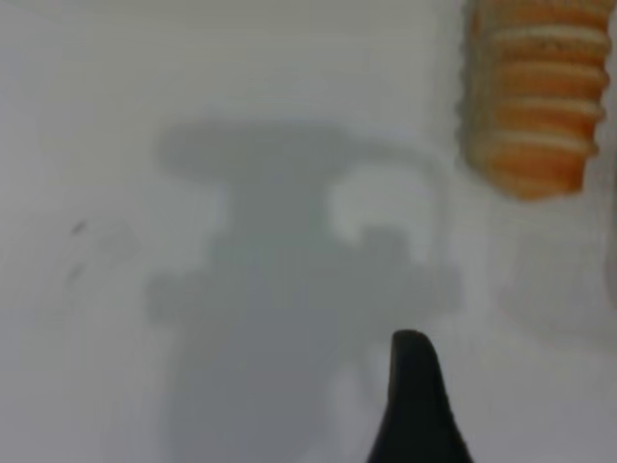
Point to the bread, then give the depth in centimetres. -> <535, 92>, 26.6 centimeters
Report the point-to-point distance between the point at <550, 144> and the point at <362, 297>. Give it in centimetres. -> 11.5
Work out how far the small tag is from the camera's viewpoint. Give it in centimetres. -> not in this picture
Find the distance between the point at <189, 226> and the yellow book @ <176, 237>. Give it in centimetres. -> not in view
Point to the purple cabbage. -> no purple cabbage in this image
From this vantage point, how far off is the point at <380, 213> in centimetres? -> 30.3
